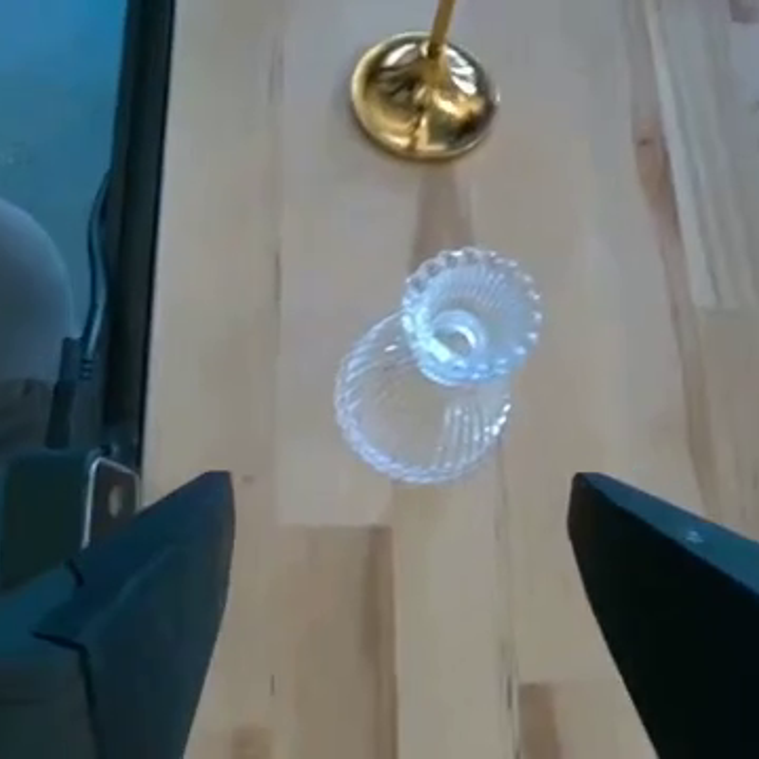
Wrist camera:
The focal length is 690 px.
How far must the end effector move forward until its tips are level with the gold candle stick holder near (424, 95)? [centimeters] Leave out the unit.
22.9
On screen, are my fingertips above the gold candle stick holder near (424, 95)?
no
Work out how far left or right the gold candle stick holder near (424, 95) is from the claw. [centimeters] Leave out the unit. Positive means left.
-2.0
